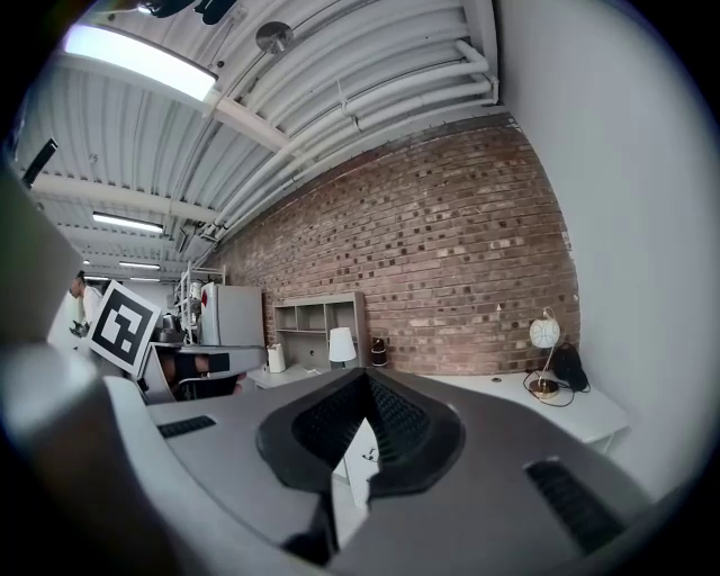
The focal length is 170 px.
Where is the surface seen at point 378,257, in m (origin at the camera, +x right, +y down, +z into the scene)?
(0.098, -0.220, 1.168)

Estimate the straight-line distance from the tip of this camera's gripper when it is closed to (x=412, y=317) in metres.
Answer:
0.997

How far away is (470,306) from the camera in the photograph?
2.910 feet

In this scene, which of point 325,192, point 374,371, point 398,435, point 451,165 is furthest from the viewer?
point 325,192

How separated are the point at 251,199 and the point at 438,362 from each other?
2.374 meters

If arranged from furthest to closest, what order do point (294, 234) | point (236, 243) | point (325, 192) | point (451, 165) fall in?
point (236, 243) > point (294, 234) > point (325, 192) > point (451, 165)

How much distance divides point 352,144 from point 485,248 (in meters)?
1.260

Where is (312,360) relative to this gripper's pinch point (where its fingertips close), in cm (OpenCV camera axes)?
(-44.3, 56.6, 127.0)

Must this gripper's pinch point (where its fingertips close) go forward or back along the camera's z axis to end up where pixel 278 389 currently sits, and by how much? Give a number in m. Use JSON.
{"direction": "back", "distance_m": 0.032}

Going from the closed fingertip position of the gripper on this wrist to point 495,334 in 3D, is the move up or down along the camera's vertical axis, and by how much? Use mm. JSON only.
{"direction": "down", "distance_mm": 207}

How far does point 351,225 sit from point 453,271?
817 mm

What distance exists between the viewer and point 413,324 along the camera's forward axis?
40.95 inches

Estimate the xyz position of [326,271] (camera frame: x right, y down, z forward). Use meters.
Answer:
(-0.308, -0.141, 1.378)

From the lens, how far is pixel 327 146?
1.133 meters

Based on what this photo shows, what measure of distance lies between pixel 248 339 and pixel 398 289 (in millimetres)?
1582

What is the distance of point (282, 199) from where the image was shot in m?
1.757

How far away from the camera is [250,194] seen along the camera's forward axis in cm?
160.9

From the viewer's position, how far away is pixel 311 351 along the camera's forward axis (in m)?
1.385

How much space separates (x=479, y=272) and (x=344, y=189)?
1213 millimetres

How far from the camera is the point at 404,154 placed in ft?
3.593

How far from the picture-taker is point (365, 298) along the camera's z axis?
3.958ft

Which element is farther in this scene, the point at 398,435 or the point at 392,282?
the point at 392,282

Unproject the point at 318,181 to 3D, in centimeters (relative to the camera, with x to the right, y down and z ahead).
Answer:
(-44.6, -105.3, 149.1)

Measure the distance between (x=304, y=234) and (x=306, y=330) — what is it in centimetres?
88.4

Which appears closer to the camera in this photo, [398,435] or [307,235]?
[398,435]

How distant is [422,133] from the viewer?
1027 mm
